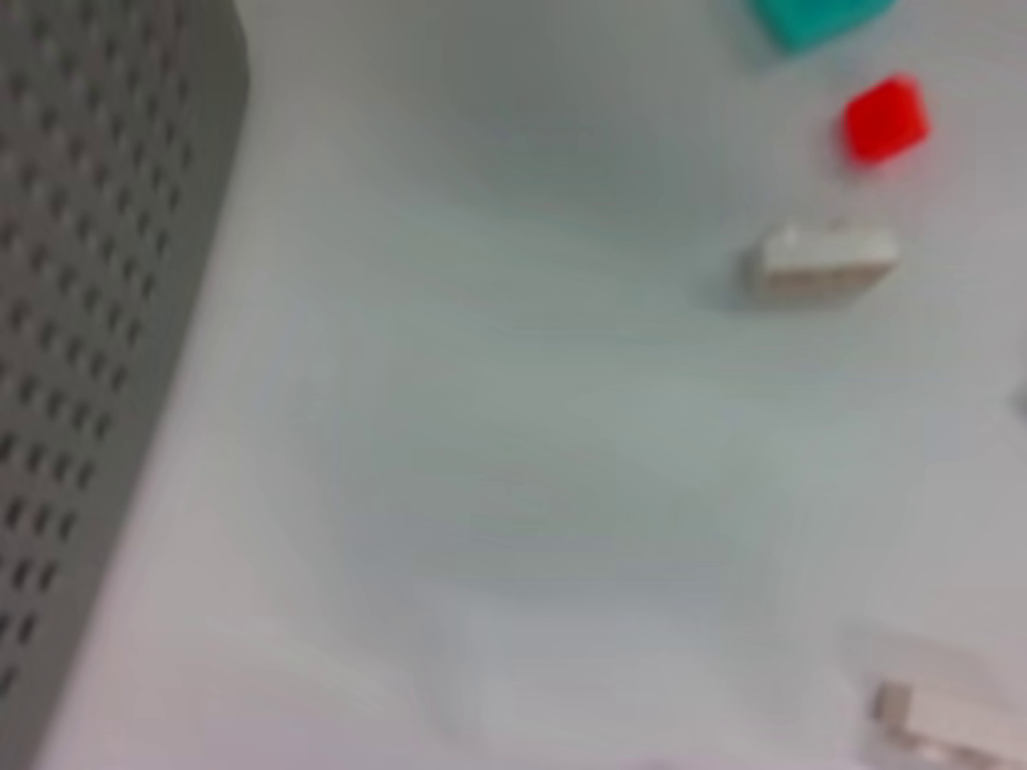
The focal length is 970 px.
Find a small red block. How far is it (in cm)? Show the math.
Location: (886, 121)
Edges: (869, 90), (901, 153)
Size in the image = sqrt((901 - 869)^2 + (153 - 90)^2) = 71 px
Physical size: about 1.8 cm
Distance from the camera = focal length * physical size / size in the image = 970 * 1.8 / 71 = 24.6 cm
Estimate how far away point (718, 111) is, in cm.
25.5
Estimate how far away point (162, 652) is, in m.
0.22
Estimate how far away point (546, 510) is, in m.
0.23
